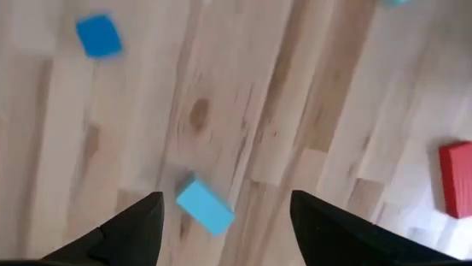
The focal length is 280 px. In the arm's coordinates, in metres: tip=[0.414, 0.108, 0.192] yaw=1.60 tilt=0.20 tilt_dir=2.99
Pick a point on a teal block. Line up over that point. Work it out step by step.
Teal block: pixel (205, 206)
Going straight down, the gripper lands at: (207, 142)
Gap right in the picture ≈ -0.003 m
Gap up in the picture ≈ -0.064 m
Picture right, in the arm's axes = (cos(yaw), sin(yaw)) = (cos(1.60), sin(1.60)) = (-0.029, 1.000)
Picture up, in the arm's axes = (-sin(yaw), cos(yaw)) = (-1.000, -0.029)
Move = gap right × picture right + gap up × picture up = -0.003 × (-0.029, 1.000) + (-0.064) × (-1.000, -0.029) = (0.064, -0.001) m
Goal = tip + move = (0.414, 0.108) + (0.064, -0.001) = (0.478, 0.107) m
Distance to move = √(0.064² + (-0.001)²) = 0.064 m
Lined up before moving (within 0.02 m)? 0.064 ≥ 0.02, so no
